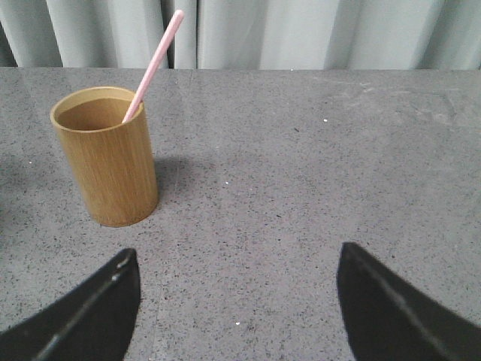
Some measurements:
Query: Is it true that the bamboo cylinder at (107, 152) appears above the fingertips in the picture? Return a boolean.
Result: true
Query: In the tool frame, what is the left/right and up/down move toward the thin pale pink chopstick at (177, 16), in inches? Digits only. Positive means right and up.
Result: [-2.2, 3.3]
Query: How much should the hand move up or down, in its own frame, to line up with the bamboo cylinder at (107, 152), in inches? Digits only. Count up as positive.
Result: -1.2
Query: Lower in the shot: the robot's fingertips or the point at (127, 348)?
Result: the point at (127, 348)
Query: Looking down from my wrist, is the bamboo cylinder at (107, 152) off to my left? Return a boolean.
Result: true
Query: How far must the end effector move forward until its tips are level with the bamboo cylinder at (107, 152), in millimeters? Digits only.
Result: 219
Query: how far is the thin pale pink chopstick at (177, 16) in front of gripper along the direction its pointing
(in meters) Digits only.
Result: 0.239
